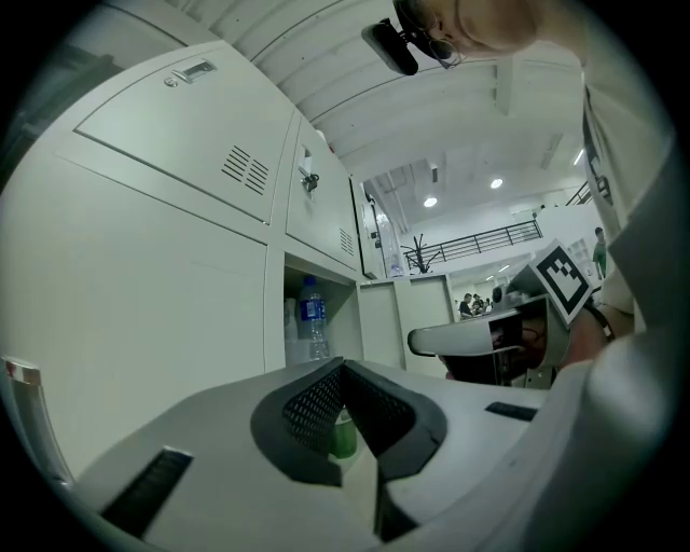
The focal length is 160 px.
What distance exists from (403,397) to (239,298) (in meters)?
0.166

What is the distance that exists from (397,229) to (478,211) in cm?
304.2

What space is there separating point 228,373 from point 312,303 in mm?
263

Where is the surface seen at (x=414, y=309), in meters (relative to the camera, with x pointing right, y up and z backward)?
(0.178, -0.087, -0.396)

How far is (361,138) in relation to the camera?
4.209 feet

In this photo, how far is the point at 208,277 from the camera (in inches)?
4.95

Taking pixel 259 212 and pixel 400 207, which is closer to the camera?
pixel 259 212

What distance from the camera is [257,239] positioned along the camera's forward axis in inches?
7.28

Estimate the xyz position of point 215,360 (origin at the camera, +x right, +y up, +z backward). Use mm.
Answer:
(-116, -75, -112)

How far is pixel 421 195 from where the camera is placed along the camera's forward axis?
454.3cm

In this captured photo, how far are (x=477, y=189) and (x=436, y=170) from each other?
1.713 m

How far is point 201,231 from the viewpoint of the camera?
4.88 inches

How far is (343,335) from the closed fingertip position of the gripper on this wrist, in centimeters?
34.5

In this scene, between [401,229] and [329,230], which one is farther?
[401,229]

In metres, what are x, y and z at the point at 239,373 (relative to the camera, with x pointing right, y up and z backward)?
(-0.103, -0.095, -0.129)

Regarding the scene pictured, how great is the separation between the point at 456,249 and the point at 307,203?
6.321 meters

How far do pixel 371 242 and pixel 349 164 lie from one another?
1319mm

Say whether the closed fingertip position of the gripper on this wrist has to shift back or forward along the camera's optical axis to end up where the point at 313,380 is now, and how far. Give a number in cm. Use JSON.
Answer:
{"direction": "back", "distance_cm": 3.8}

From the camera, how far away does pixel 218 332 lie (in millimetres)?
123

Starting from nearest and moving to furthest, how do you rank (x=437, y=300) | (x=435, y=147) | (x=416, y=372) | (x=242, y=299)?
(x=242, y=299) < (x=416, y=372) < (x=437, y=300) < (x=435, y=147)

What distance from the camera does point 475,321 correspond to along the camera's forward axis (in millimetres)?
111

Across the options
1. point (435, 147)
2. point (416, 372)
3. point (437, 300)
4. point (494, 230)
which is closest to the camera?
point (416, 372)

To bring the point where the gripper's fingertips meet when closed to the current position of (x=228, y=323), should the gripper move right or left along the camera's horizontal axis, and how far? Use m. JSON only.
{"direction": "left", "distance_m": 0.120}

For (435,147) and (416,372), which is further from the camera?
(435,147)

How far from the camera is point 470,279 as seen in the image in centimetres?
465.1

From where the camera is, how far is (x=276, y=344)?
0.177 metres

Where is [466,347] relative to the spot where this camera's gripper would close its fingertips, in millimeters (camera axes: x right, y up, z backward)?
(89, -4, 3)
